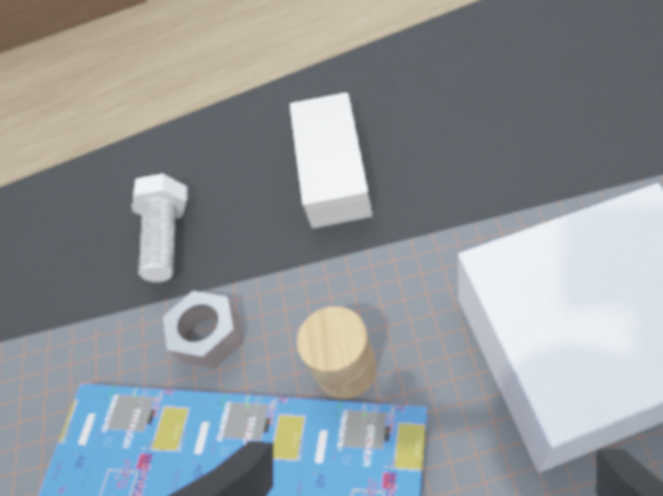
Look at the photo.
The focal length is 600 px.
The block @ (329, 161) lies ahead of the gripper tips, along the gripper axis, by 23 centimetres.
To be in line with the block @ (329, 161), the fingertips should slide 7 centimetres left.
The camera is separated from the bolt by 39 centimetres.
The arm's lateral step to align the jaws with the book is 14 centimetres left.
For a straight-on approach to the box @ (608, 324), shift the end effector 9 centimetres right and 2 centimetres up.
To line up with point (346, 237), the gripper must shift left.
Reaching the cylinder means the fingers travel 5 centimetres left, 1 centimetre up and 14 centimetres forward.
With respect to the gripper tips, the lateral displacement of the nut is 15 centimetres left.
